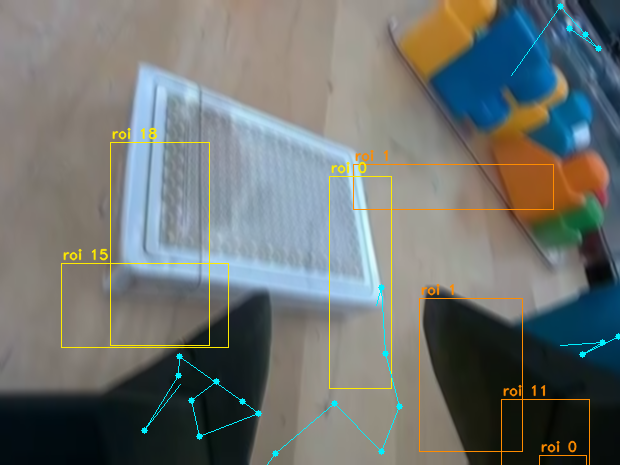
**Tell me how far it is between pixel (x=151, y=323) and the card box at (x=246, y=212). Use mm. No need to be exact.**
approximately 42 millimetres

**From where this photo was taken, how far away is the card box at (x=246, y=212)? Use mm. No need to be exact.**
approximately 128 millimetres

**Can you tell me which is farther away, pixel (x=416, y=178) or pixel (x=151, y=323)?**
pixel (x=416, y=178)

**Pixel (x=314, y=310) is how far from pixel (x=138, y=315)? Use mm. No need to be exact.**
approximately 60 millimetres

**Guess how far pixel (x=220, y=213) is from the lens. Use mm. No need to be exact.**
approximately 122 millimetres

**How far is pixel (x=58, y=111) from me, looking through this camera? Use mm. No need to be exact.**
approximately 120 millimetres

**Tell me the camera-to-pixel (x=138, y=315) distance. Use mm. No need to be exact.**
approximately 113 millimetres

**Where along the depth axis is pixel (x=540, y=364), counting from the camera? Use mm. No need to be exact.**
approximately 65 millimetres

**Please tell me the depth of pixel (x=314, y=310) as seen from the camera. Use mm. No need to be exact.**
approximately 148 millimetres

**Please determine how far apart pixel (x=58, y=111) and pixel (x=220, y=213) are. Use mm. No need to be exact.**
approximately 56 millimetres

